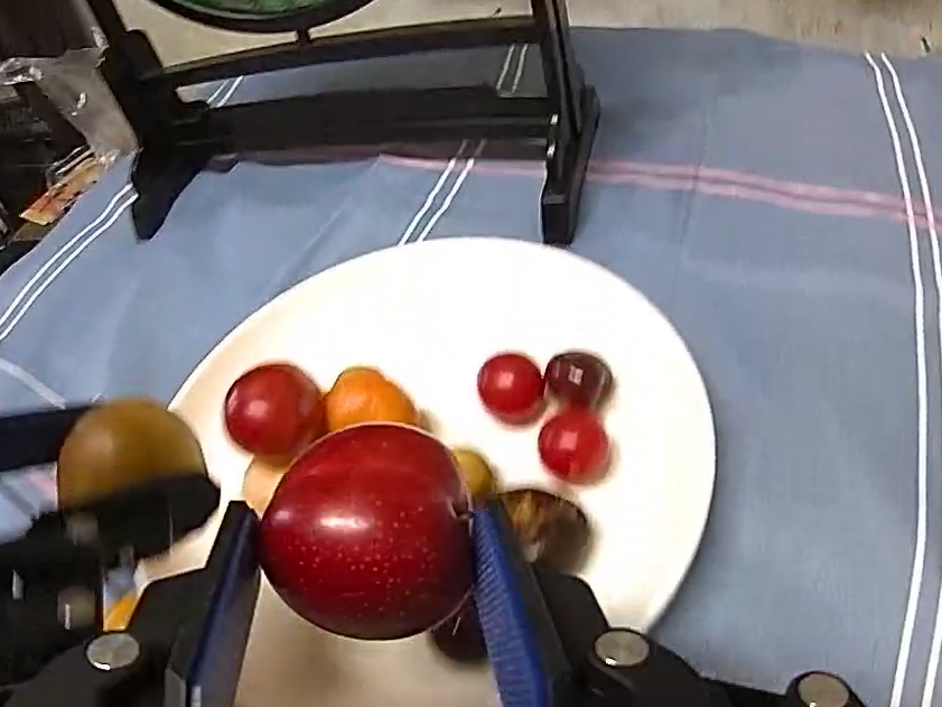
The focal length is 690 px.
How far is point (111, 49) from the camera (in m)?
0.490
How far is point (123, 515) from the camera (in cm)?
14.6
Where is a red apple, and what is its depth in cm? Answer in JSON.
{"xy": [364, 526], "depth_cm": 10.4}
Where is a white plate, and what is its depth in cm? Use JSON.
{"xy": [420, 314], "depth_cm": 36.1}
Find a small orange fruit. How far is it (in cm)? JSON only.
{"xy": [364, 394], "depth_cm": 29.2}
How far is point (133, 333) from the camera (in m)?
0.448
